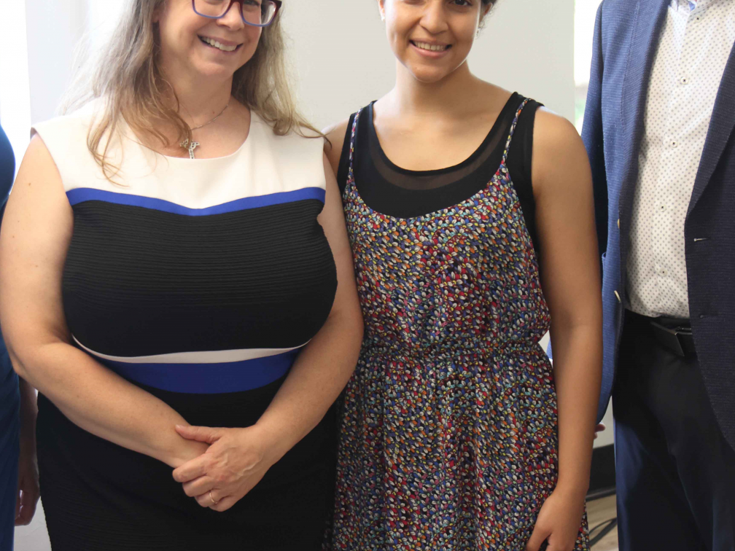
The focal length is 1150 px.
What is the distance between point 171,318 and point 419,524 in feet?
1.60

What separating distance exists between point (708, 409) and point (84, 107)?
1052 millimetres

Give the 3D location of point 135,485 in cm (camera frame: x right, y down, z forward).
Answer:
(-31, 28, 156)

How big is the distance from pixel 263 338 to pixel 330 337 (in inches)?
4.3

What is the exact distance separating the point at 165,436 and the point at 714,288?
849 millimetres

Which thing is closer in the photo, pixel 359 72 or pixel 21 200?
pixel 21 200

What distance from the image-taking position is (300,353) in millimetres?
1627

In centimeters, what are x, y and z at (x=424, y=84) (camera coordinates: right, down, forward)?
(8, -29, 173)

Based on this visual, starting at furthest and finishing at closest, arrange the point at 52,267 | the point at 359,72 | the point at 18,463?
the point at 359,72 → the point at 18,463 → the point at 52,267

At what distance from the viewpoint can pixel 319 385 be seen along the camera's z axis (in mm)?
1600

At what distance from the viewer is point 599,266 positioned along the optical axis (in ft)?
5.77

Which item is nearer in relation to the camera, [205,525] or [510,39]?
[205,525]

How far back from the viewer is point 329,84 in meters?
3.19

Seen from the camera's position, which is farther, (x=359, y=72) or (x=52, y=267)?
(x=359, y=72)

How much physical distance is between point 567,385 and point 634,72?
54cm

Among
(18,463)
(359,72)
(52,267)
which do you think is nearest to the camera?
(52,267)

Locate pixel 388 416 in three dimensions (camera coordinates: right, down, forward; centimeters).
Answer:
(3, 21, 169)

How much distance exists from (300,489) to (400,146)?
0.53m

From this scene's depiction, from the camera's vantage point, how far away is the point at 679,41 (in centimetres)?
185

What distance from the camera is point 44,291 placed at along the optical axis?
1499 mm

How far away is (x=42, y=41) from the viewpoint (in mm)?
2869

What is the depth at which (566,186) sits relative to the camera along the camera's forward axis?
66.4 inches

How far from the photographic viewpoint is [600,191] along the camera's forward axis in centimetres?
205
